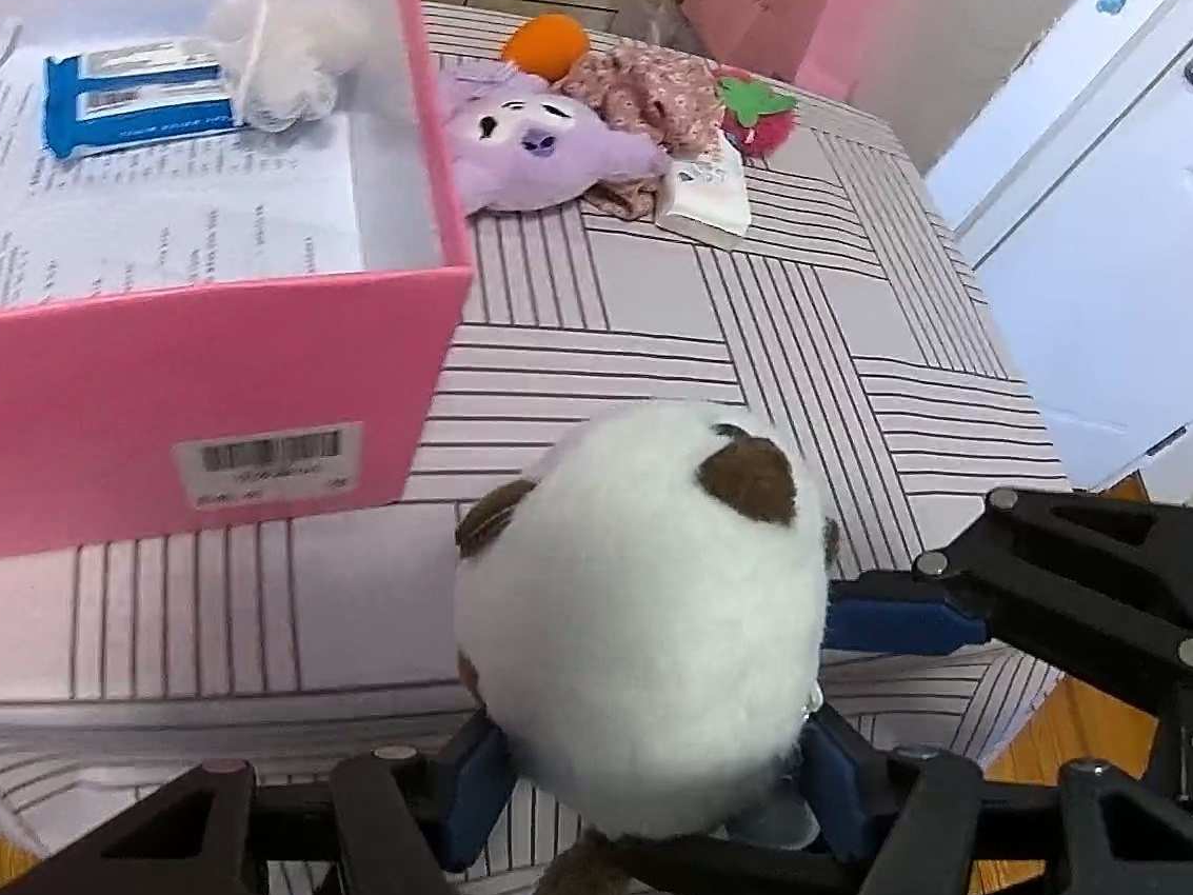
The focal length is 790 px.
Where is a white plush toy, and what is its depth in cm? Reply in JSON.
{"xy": [642, 592], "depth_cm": 11.9}
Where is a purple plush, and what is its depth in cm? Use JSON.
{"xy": [525, 145], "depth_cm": 29.4}
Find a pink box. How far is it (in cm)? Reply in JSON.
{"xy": [58, 421], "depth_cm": 14.0}
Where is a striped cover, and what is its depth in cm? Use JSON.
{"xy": [46, 688], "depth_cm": 17.3}
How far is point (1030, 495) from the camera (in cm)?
17.2
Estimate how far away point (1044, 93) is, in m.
0.591
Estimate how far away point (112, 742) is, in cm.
18.8
